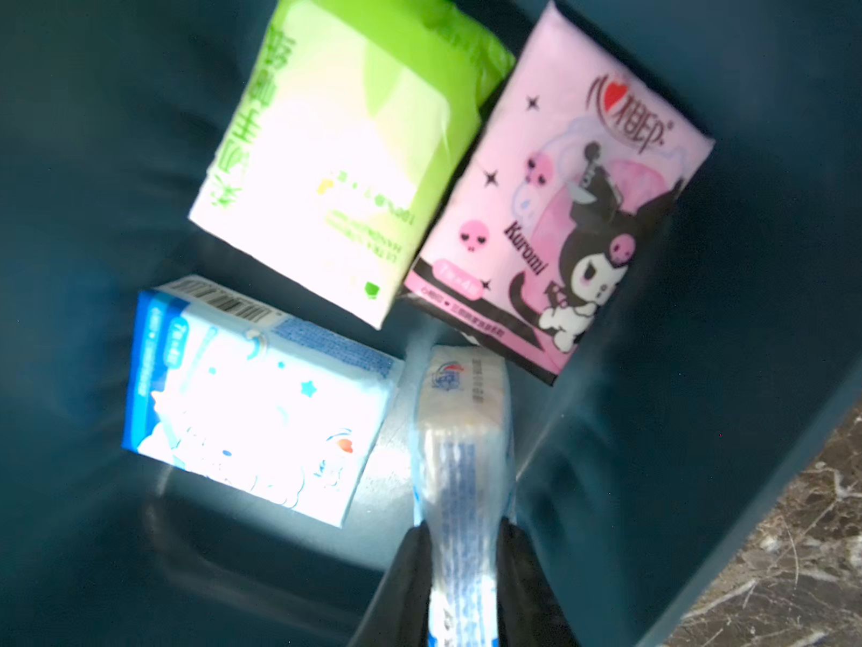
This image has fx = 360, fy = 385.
- If the picture were mirrored top-to-bottom, would the blue-white packet @ column 257, row 398 then sit nearer the bottom edge than the pink packet @ column 588, row 156? Return JSON.
- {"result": "no"}
- Seen from the reverse side of a transparent slide of this photo, which side of the blue-white packet @ column 257, row 398 is the pink packet @ column 588, row 156 on: right or left? Return JSON.
- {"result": "left"}
- From the viewpoint of someone standing in front of the camera but facing toward the lens, on which side, left or right, does the blue-white packet @ column 257, row 398 sit relative to the pink packet @ column 588, row 156? Return JSON.
- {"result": "right"}
- Turn the image upside down: which of the pink packet @ column 588, row 156 or the blue-white packet @ column 257, row 398 would now appear lower? Return JSON.
- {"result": "the pink packet"}
